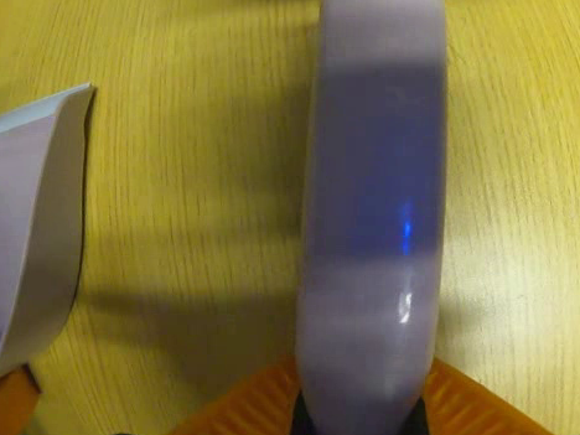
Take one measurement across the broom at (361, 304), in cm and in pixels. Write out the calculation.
Actual size ≈ 3.6 cm
Edges: (299, 300), (436, 309)
Size in the image = √((436 − 299)² + (309 − 300)²) = 137 px
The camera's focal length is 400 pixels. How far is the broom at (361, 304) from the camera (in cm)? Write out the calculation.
Distance from the camera = focal length × actual size / size in the image = 400 × 3.6 / 137 = 10.5 cm
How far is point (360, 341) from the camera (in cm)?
9.5
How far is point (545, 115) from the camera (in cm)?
14.4
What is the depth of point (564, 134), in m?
0.143
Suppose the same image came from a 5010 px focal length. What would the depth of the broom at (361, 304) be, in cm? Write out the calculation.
Distance from the camera = focal length × actual size / size in the image = 5010 × 3.6 / 137 = 131.6 cm
